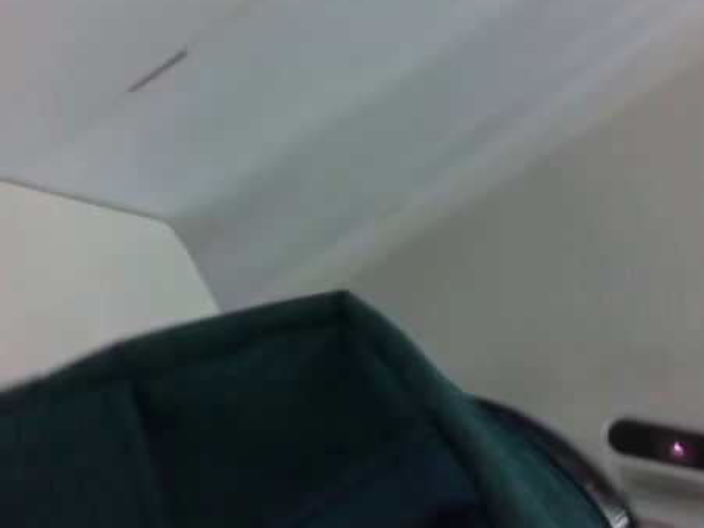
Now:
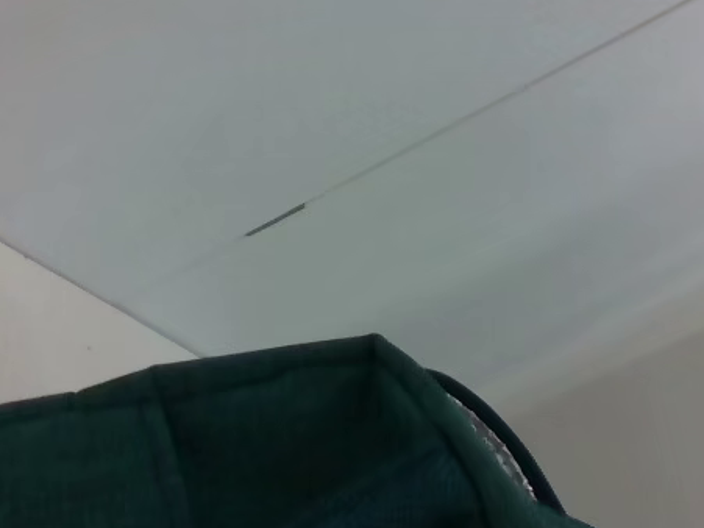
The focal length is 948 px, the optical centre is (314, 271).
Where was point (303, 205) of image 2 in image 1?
[184, 52]
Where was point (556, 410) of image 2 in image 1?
[505, 194]
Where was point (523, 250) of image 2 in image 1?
[441, 58]
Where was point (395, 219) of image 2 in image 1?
[292, 52]
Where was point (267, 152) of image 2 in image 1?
[126, 10]
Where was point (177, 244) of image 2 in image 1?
[54, 114]
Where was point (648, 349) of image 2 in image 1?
[593, 123]
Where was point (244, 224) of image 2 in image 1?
[123, 83]
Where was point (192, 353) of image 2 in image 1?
[108, 208]
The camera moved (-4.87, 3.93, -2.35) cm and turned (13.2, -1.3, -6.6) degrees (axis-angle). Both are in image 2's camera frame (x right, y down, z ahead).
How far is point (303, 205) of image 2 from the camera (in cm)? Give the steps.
Match in image 1: (184, 52)
Lens distortion: small
Corrected for the turn = (184, 52) rotated by (-13.2, 1.3, 6.6) degrees = (222, 262)
Parallax in x = 222 - 303 = -81 px
Pixels from centre = 222 - 314 = -92 px
Depth = (focal length · move right - pixels from centre · move ahead) / parallax = (948 · (-4.87) - (-92) · (-2.35)) / (-81) = (-4616.76 - 216.2) / (-81) = -4832.96 / (-81) = 59.7 cm
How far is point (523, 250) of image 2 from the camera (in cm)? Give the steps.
Match in image 1: (441, 58)
Lens distortion: small
Corrected for the turn = (441, 58) rotated by (-13.2, 1.3, 6.6) degrees = (471, 296)
Parallax in x = 471 - 523 = -52 px
Pixels from centre = 471 - 314 = 157 px
Depth = (focal length · move right - pixels from centre · move ahead) / parallax = (948 · (-4.87) - 157 · (-2.35)) / (-52) = (-4616.76 - (-368.95)) / (-52) = -4247.81 / (-52) = 81.7 cm
